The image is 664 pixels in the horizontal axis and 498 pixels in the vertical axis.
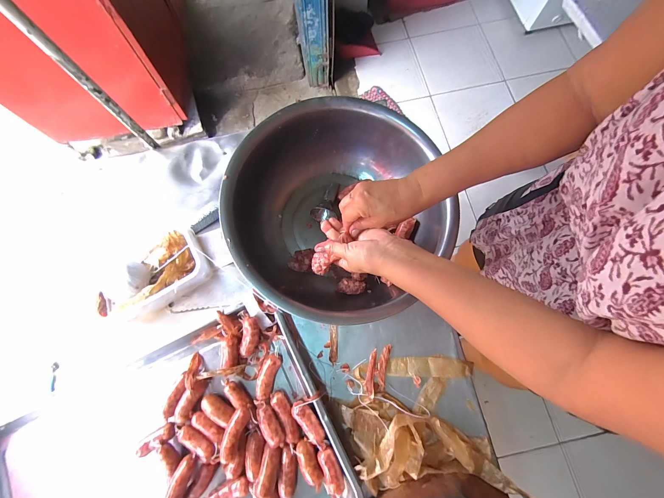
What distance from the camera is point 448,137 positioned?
4.753 feet

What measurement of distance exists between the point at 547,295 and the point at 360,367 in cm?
31.3

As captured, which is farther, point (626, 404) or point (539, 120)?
point (539, 120)

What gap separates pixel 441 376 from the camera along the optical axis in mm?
509

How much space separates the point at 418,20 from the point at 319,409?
2.01 metres

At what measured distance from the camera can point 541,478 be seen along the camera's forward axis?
1.01 meters

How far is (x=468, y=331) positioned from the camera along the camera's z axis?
0.32 meters

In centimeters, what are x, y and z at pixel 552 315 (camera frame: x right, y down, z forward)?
(22.4, 6.8, 29.0)

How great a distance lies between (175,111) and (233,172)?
1159 mm

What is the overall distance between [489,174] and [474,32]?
175.5cm

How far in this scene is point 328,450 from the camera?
47.1 cm

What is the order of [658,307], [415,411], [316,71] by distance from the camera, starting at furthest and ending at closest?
1. [316,71]
2. [415,411]
3. [658,307]

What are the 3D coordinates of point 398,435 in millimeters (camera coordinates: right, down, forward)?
(107, 301, 460)

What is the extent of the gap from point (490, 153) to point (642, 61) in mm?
136

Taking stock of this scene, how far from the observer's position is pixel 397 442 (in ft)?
1.48

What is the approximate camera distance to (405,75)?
1.52 meters

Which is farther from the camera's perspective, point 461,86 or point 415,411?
point 461,86

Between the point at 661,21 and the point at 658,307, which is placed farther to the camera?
the point at 661,21

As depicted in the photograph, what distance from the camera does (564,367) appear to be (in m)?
0.26

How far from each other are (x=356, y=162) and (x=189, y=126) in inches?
48.94

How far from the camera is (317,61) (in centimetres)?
140.9

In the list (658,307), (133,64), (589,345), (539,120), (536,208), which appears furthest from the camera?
(133,64)

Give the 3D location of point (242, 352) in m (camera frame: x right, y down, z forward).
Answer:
(-0.158, 0.182, 0.505)
